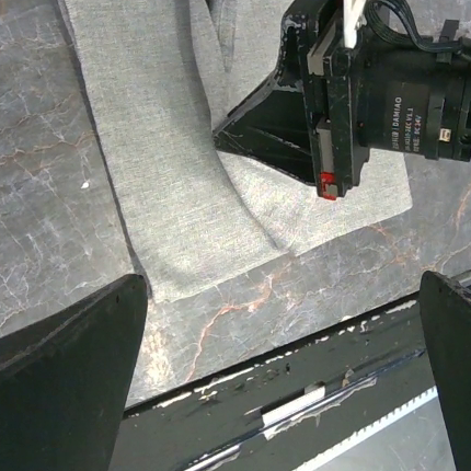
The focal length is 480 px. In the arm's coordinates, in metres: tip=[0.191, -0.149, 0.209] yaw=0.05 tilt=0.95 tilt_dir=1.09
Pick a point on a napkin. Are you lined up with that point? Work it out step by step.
Napkin: pixel (156, 122)
Going straight down, the gripper lands at: (108, 224)
Offset right in the picture ≈ 0.033 m
Offset up in the picture ≈ 0.068 m
Picture right, in the arm's axes = (cos(yaw), sin(yaw)) = (cos(0.05), sin(0.05)) = (0.999, 0.050)
Picture up, in the arm's axes = (-sin(yaw), cos(yaw)) = (-0.050, 0.999)
Move = offset right × picture right + offset up × picture up = 0.033 × (0.999, 0.050) + 0.068 × (-0.050, 0.999) = (0.030, 0.070) m
New position = tip + move = (0.191, -0.149) + (0.030, 0.070) = (0.221, -0.079) m
Length of the move = √(0.030² + 0.070²) = 0.076 m
Lined up (within 0.02 m)? 0.076 ≥ 0.02, so no
